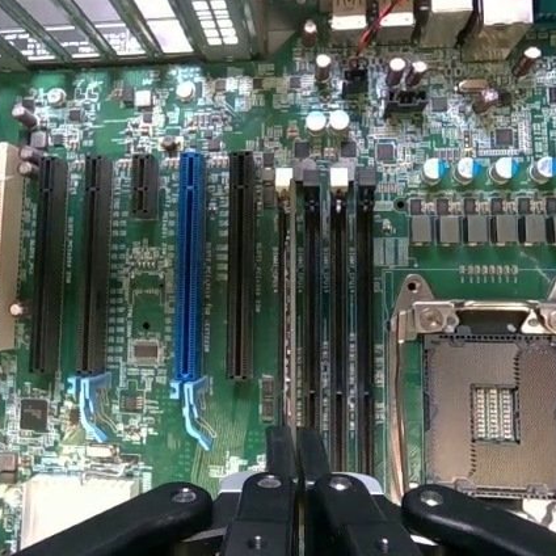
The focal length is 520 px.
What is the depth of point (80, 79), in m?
0.229
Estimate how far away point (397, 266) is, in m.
0.203
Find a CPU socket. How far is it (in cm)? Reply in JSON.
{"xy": [497, 411], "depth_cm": 19.2}
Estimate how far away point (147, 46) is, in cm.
21.2
